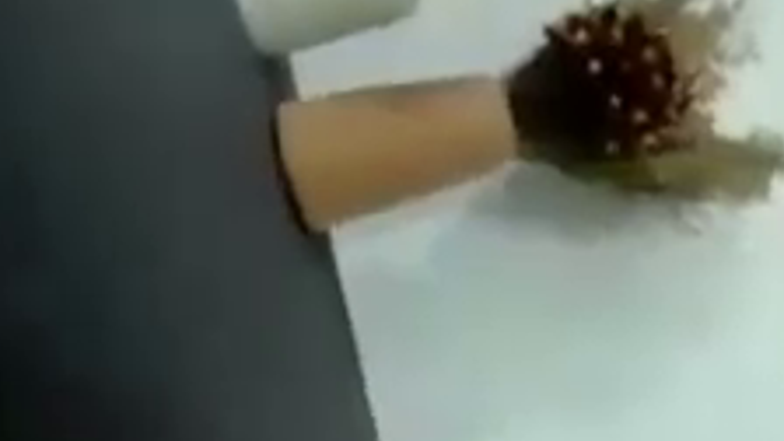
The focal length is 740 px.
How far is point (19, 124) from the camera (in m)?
0.139
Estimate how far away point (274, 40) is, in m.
0.438
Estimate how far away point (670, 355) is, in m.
0.538
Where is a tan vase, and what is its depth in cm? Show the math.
Location: (379, 148)
Edge pixels: (384, 90), (411, 198)
Span in the image = sqrt((411 - 384)^2 + (198 - 90)^2) = 111 px
Real span ≈ 6.9 cm
Distance = focal length * real span / span in the image = 740 * 6.9 / 111 = 46.0 cm
